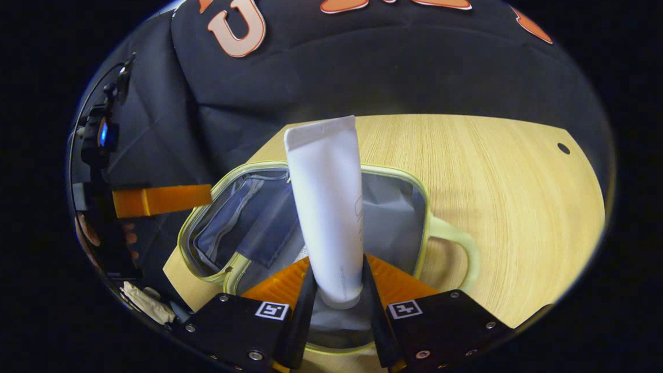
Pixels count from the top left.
The true width of the white tube is 35 millimetres.
Taking depth into account, the open suitcase @ column 423, row 195 and the white tube @ column 327, row 201 are 168 millimetres apart.
Depth-wise, of the open suitcase and the white tube, the nearer is the white tube.
